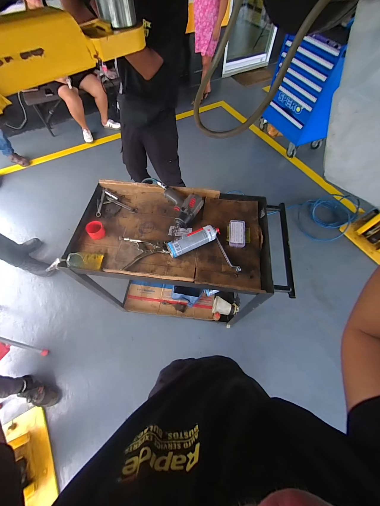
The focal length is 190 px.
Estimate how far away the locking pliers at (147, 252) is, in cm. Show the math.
Opposite edges: (121, 269), (166, 243)
True size across the view ≈ 21.5 cm
Size in pixels = √((166 - 121)² + (269 - 243)²) = 52 px
Distance = focal length · true size / size in pixels = 190 · 21.5 / 52 = 78.6 cm
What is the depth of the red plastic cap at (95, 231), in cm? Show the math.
Opposite edges: (85, 230), (105, 230)
True size across the view ≈ 8.5 cm
Size in pixels = 105 - 85 = 20 px
Distance = focal length · true size / size in pixels = 190 · 8.5 / 20 = 80.8 cm
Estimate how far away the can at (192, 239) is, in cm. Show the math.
Opposite edges: (168, 251), (218, 229)
True size across the view ≈ 22.2 cm
Size in pixels = √((218 - 168)² + (251 - 229)²) = 55 px
Distance = focal length · true size / size in pixels = 190 · 22.2 / 55 = 76.7 cm
